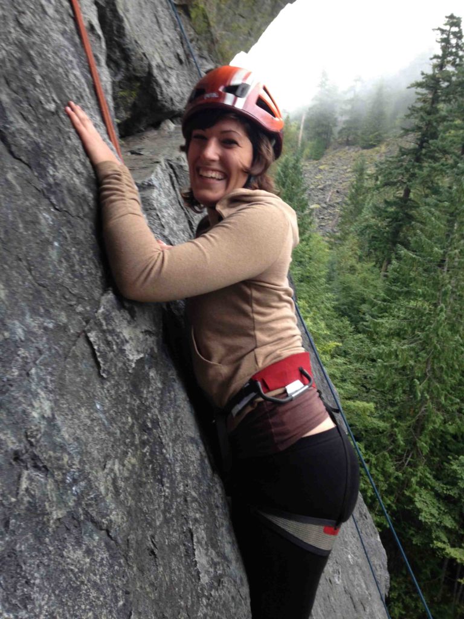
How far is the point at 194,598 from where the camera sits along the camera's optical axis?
202 centimetres

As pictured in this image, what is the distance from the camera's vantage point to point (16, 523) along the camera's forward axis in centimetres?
131

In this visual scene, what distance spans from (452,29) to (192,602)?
24.6 metres

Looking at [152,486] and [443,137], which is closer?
[152,486]

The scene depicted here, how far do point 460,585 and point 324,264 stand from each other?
50.4 feet

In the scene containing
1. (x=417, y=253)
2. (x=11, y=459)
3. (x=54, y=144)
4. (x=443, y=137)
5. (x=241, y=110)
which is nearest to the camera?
(x=11, y=459)

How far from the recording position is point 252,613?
2342 mm

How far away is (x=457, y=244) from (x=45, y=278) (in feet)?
43.5

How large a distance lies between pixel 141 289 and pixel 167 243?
3.74 ft

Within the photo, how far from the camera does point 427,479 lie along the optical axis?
13062mm

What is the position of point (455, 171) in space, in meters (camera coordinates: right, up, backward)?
(8.79, 5.42, -16.78)

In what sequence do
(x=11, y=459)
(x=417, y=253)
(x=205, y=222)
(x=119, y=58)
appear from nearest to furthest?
(x=11, y=459) < (x=205, y=222) < (x=119, y=58) < (x=417, y=253)

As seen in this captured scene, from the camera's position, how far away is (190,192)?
265 cm

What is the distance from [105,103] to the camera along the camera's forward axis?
248 cm

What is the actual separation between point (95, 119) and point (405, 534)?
1556cm

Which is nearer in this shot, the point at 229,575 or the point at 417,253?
the point at 229,575

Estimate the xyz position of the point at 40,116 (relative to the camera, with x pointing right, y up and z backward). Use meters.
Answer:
(-0.82, 0.82, -1.82)

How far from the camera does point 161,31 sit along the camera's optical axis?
484 cm

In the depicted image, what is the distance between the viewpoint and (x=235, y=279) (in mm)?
1847

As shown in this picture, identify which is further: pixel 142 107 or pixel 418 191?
pixel 418 191

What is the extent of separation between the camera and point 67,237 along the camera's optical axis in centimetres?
180

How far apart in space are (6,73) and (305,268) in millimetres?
19798

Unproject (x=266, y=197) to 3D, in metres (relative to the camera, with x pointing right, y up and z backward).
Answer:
(0.16, 0.52, -1.99)
